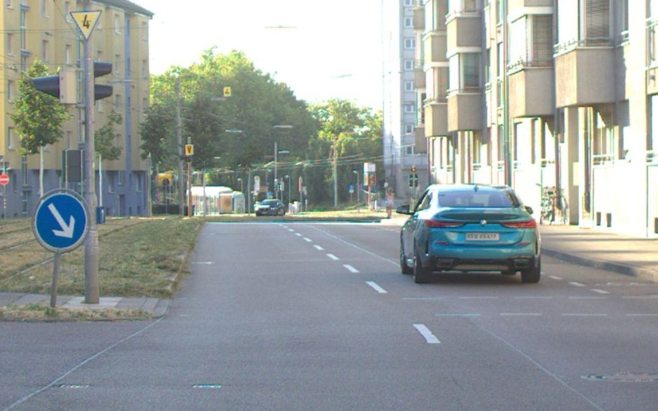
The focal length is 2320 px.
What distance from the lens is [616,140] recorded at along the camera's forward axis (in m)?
57.0

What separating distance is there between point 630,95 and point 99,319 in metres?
31.4

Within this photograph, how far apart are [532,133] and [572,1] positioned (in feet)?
36.6

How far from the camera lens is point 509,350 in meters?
19.9

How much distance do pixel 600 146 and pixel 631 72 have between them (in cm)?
543

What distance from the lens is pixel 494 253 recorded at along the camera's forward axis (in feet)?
106

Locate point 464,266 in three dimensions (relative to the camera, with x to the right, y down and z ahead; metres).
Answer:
(1.90, 0.86, 32.66)

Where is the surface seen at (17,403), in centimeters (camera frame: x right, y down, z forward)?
(-201, 127, 1494)

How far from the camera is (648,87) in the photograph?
5176 centimetres

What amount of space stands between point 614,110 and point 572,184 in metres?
7.42

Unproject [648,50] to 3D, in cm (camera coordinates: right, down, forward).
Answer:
(710, -343, 5189)

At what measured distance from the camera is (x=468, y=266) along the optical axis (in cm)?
3263

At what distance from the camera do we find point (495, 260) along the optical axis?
1269 inches

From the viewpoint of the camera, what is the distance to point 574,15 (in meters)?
63.2

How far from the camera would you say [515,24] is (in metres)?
77.0

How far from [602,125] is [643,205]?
6.64 meters

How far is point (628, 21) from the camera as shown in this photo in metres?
53.8
